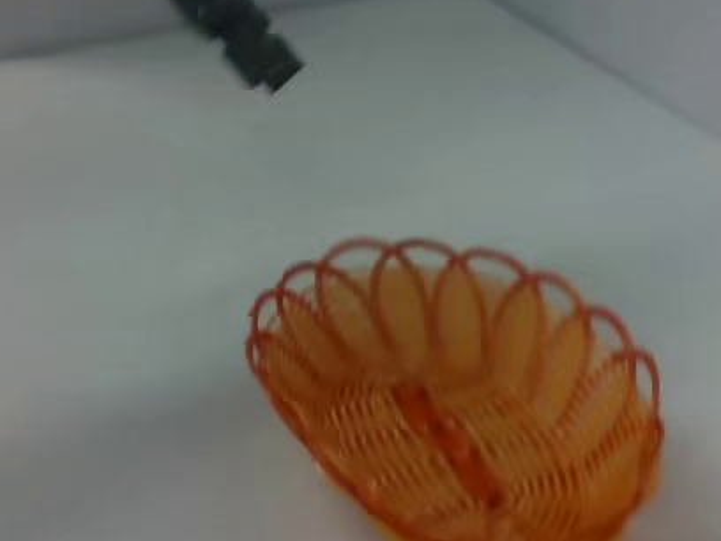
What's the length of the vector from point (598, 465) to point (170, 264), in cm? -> 26.3
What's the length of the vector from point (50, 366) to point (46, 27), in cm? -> 42.7
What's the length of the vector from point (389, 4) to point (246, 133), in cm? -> 26.2
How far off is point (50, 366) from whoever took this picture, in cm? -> 48.5
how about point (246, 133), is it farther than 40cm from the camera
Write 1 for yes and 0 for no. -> 1
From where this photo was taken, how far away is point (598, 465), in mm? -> 384
